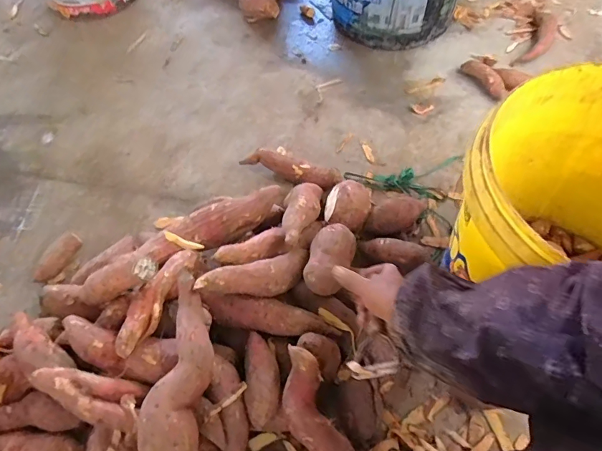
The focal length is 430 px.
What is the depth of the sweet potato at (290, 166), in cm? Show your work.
Edge pixels: (250, 154), (336, 183)
Actual span ≈ 18.1 cm
Span in the image = √((336 - 250)² + (183 - 154)²) = 91 px
Depth = focal length · actual span / span in the image = 430 · 18.1 / 91 = 85.5 cm
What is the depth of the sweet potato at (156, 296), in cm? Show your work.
Edge pixels: (184, 249), (119, 356)
Actual span ≈ 17.4 cm
Span in the image = √((184 - 119)² + (356 - 249)²) = 125 px
Depth = focal length · actual span / span in the image = 430 · 17.4 / 125 = 59.9 cm
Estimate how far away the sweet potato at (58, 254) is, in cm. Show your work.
Edge pixels: (78, 236), (34, 280)
Actual span ≈ 11.4 cm
Span in the image = √((78 - 34)² + (280 - 236)²) = 62 px
Depth = focal length · actual span / span in the image = 430 · 11.4 / 62 = 79.1 cm
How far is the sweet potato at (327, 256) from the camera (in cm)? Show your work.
Edge pixels: (342, 224), (315, 293)
Actual span ≈ 11.2 cm
Span in the image = √((342 - 315)² + (293 - 224)²) = 74 px
Depth = focal length · actual span / span in the image = 430 · 11.2 / 74 = 65.1 cm
